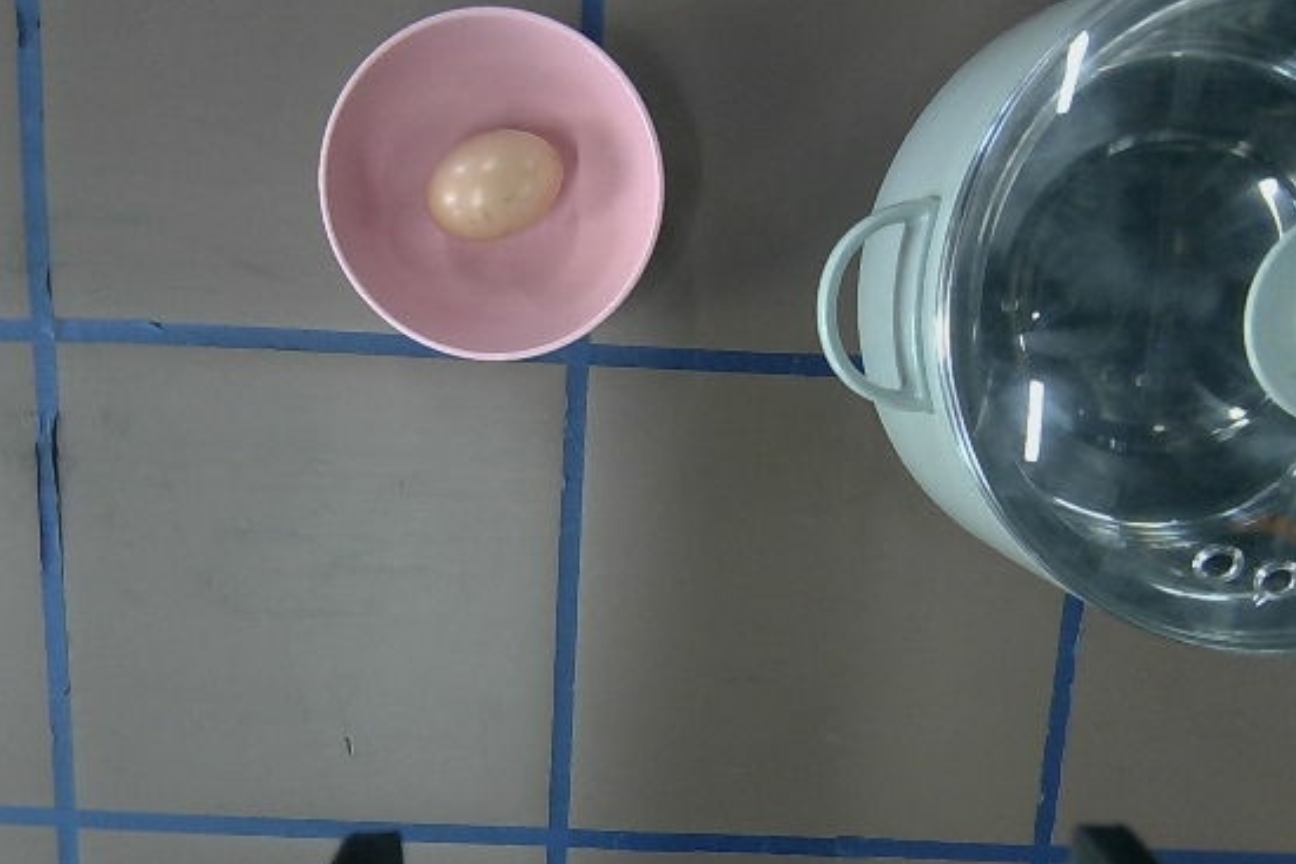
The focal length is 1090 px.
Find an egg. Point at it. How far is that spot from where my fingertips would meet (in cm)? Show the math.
Where the fingertips would meet: at (729, 856), depth ≈ 16.0 cm
Egg: at (498, 180), depth ≈ 44.3 cm
Ahead = object depth − fingertip depth = 44.3 − 16.0 = 28.3 cm
Right of the fingertips ≈ -7.3 cm
Down from the fingertips ≈ -17.2 cm
Distance = √(ahead² + right² + down²) = √(28.3² + (-7.3)² + (-17.2)²) = 33.9 cm
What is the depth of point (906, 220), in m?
0.374
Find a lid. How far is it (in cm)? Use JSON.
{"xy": [1134, 297], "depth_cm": 43.3}
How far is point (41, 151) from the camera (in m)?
0.472
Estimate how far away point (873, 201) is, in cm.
48.2
